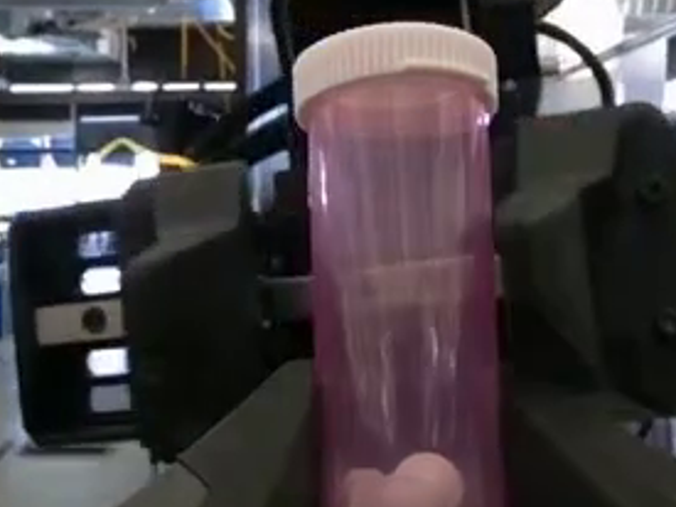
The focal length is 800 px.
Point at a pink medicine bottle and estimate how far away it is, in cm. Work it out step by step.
Pixel: (396, 79)
Edges: (313, 301), (494, 297)
Size in pixels = √((494 − 313)² + (301 − 297)²) = 181 px
True size ≈ 2.2 cm
Distance = focal length × true size / size in pixels = 800 × 2.2 / 181 = 9.7 cm
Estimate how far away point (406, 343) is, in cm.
9.5
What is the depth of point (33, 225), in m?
0.19
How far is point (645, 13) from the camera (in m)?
5.26
